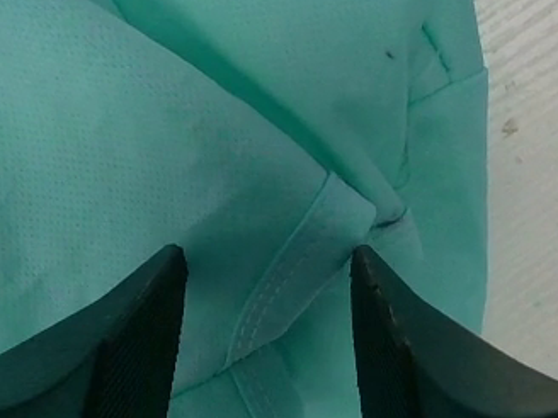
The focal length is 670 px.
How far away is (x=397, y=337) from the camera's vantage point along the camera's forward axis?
3.94 inches

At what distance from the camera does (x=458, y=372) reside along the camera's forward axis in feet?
0.28

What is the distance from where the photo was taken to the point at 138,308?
112 millimetres

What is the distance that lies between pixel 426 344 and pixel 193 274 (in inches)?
2.78

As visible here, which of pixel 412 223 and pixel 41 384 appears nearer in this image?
pixel 41 384

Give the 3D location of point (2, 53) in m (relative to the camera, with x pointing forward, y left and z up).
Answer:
(0.137, 0.057, 0.032)

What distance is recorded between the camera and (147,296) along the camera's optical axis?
0.12m

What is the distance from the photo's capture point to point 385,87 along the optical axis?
15.2 cm

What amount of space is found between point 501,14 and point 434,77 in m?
0.03

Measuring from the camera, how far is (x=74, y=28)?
0.443 ft

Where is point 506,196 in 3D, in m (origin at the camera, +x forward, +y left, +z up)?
(0.184, -0.064, 0.004)

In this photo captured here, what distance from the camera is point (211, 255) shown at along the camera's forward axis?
0.15 meters

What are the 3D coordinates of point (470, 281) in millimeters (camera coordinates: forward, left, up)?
(187, -54, -20)

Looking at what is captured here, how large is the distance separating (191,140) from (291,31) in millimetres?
34

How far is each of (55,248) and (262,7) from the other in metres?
0.07

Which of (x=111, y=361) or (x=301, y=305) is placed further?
(x=301, y=305)

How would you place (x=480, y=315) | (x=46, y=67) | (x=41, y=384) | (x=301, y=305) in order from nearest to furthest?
(x=41, y=384)
(x=46, y=67)
(x=301, y=305)
(x=480, y=315)

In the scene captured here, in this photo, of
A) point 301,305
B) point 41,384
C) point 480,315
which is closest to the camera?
point 41,384

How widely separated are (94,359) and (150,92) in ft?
0.22

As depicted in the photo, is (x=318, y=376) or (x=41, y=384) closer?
(x=41, y=384)

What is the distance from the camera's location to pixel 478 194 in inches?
7.02

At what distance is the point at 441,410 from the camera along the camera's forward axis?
7.3 cm
